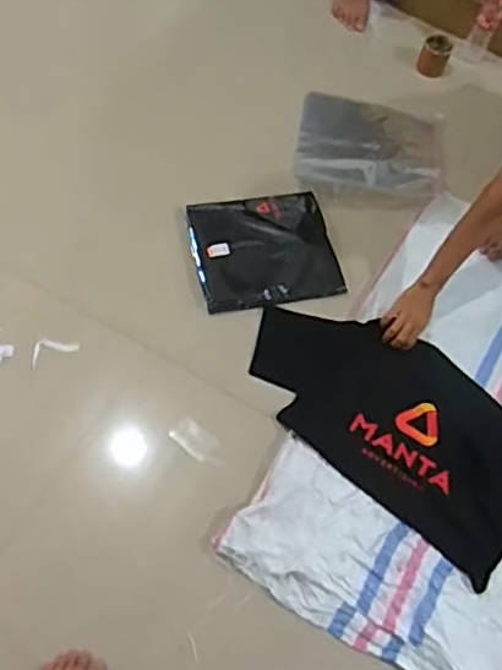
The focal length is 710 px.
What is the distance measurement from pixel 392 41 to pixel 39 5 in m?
1.015

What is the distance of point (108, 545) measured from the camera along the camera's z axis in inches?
55.17

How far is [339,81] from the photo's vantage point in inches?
76.30

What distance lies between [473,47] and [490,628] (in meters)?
1.525

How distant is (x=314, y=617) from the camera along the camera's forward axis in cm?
133.7

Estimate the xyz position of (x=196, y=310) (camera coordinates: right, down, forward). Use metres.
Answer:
(-0.122, -0.056, 1.576)

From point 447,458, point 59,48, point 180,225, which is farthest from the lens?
point 59,48

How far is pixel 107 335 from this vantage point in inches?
60.89

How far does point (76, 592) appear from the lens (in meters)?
1.364

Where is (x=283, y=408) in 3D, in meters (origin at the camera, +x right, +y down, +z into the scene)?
(0.068, 0.154, 1.509)

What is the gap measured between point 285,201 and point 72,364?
645mm

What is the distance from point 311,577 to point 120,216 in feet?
3.024

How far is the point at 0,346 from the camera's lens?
149.9 cm

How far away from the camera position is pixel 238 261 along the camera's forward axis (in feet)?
5.386

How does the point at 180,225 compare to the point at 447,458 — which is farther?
the point at 180,225

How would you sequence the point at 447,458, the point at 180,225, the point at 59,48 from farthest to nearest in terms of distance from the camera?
the point at 59,48 → the point at 180,225 → the point at 447,458

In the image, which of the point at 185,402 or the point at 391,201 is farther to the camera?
the point at 391,201

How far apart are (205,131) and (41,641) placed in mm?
1196

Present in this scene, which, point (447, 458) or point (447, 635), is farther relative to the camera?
point (447, 458)

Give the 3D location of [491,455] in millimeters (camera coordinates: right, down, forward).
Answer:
(502, 248, 1506)

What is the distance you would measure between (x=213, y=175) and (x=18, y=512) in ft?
2.937

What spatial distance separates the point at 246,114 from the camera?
5.967ft

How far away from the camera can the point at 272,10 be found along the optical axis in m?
1.993
